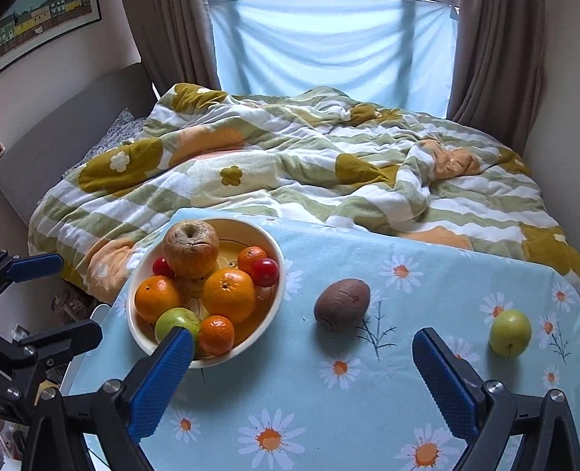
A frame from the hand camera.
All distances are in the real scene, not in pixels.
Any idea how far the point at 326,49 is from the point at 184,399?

~58.4 in

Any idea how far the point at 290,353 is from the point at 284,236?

~6.3 in

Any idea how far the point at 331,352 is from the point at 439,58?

~57.2 in

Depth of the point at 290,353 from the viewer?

~9.7 in

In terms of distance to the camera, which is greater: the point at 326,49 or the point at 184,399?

the point at 326,49

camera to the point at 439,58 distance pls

~37.9 in

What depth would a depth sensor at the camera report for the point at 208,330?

~8.5 in

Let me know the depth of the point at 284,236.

~13.9 in

